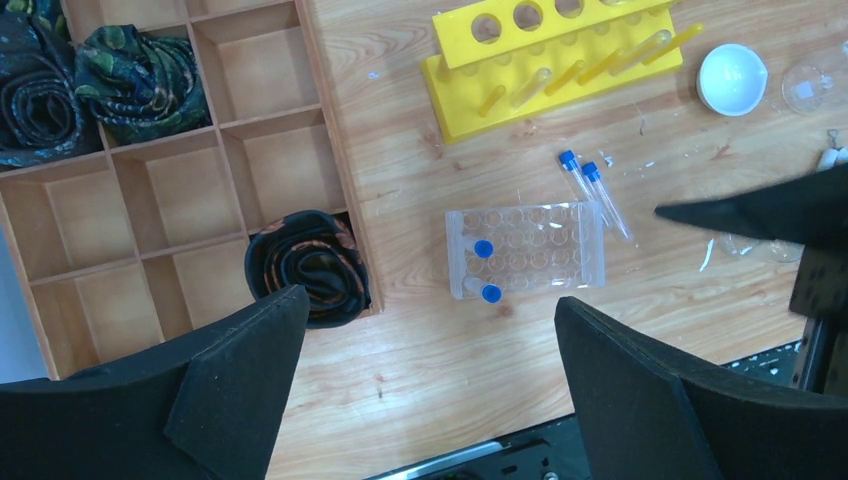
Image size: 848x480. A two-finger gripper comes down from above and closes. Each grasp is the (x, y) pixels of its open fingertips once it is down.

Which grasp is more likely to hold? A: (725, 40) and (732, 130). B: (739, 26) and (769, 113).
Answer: A

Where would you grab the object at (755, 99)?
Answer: [[703, 42], [734, 128]]

